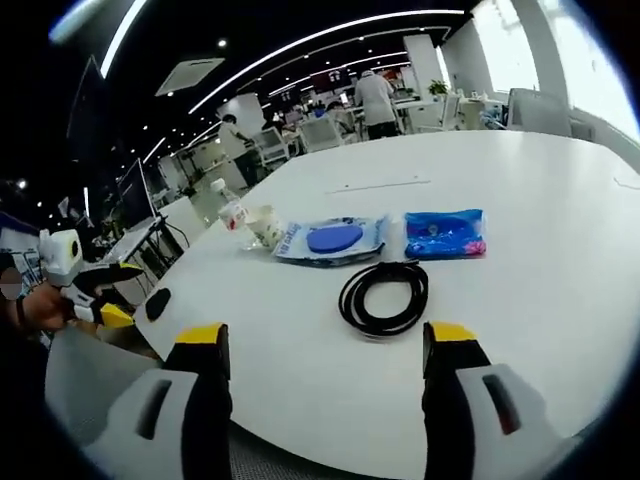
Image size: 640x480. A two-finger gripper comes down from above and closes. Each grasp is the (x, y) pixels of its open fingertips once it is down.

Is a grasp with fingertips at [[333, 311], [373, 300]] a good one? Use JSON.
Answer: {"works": true}

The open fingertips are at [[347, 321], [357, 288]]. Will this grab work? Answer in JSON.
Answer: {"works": false, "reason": "too_narrow"}

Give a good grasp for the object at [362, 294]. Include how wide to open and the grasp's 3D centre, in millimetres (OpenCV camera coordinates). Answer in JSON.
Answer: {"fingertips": [[333, 307], [372, 300]], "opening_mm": 53, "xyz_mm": [38, 87, 262]}

